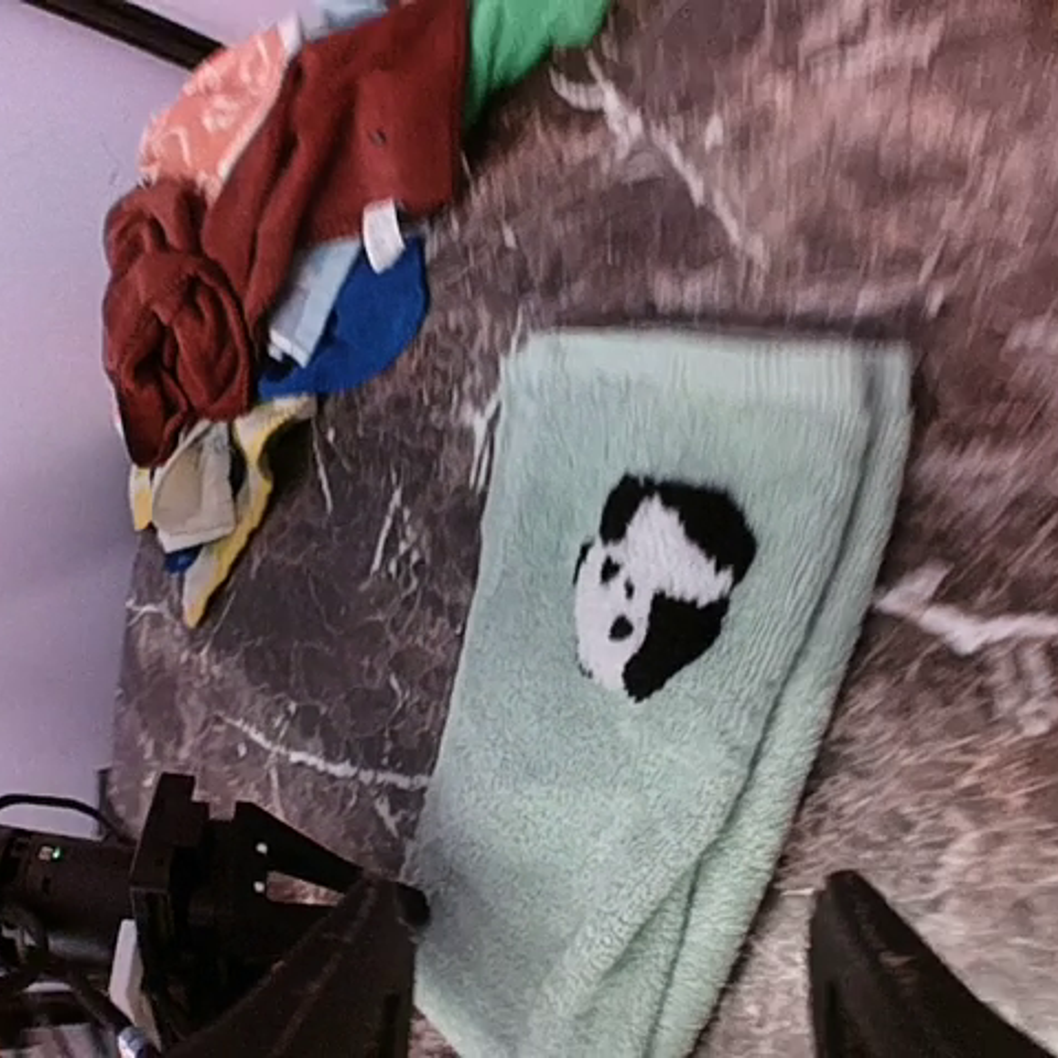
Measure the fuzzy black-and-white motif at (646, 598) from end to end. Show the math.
True size ≈ 5.8 cm
Opposite edges: (606, 686), (698, 486)
Size in the image = √((698 − 606)² + (686 − 486)²) = 220 px
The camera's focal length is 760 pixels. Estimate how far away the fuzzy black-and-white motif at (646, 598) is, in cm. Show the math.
Distance = focal length × true size ÷ size in the image = 760 × 5.8 ÷ 220 = 20.0 cm
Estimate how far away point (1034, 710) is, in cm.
14.8
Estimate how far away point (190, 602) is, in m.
0.452
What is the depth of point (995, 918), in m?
0.143
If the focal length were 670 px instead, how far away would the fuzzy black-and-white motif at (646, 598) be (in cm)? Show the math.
Distance = focal length × true size ÷ size in the image = 670 × 5.8 ÷ 220 = 17.7 cm
